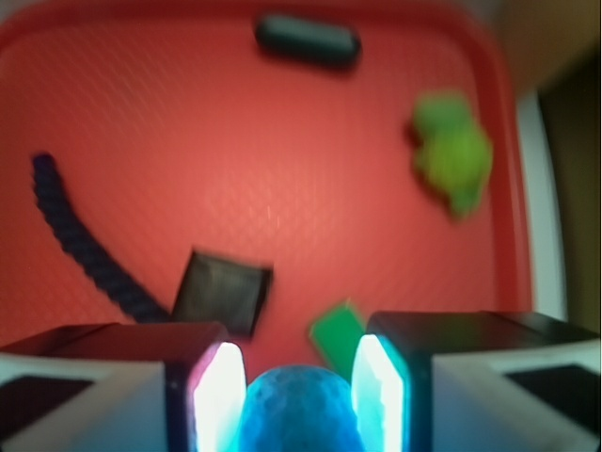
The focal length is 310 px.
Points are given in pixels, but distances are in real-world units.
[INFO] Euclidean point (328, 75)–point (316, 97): 2 centimeters
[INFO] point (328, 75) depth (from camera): 21 centimeters
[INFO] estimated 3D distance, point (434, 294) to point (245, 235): 13 centimeters
